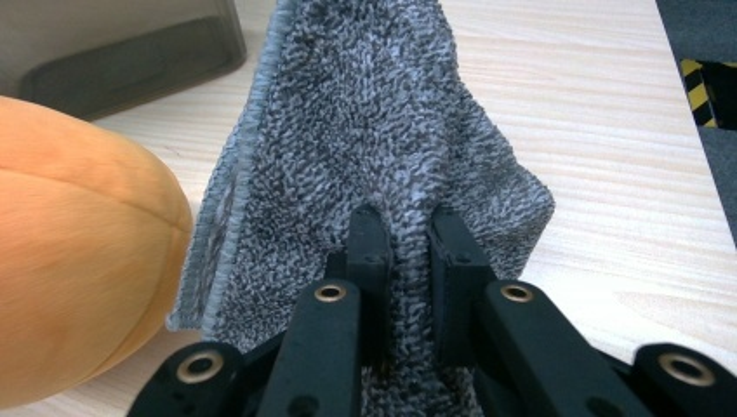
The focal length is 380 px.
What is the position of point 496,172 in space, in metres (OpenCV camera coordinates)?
(0.043, -0.012, 0.126)

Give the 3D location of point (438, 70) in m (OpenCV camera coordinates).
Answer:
(0.019, -0.037, 0.102)

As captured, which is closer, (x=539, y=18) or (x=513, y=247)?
(x=513, y=247)

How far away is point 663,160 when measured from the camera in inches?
8.97

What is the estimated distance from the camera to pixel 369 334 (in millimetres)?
77

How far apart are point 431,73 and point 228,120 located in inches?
8.81

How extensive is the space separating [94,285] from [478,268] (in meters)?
0.12

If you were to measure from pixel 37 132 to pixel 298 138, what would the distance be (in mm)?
96

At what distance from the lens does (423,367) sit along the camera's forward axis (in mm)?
86

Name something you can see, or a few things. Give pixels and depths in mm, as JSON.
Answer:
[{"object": "grey towel", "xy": [383, 131], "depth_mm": 102}, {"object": "table", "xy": [609, 131], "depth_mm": 246}]

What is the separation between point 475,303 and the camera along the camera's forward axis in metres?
0.07

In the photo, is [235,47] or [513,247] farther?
[235,47]

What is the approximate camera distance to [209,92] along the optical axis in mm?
310

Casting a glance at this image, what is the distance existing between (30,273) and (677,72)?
1.267 ft

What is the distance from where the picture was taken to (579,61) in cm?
29.4

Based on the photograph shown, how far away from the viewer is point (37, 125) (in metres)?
0.13

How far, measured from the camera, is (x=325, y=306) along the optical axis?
0.07 m

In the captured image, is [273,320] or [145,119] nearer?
[273,320]
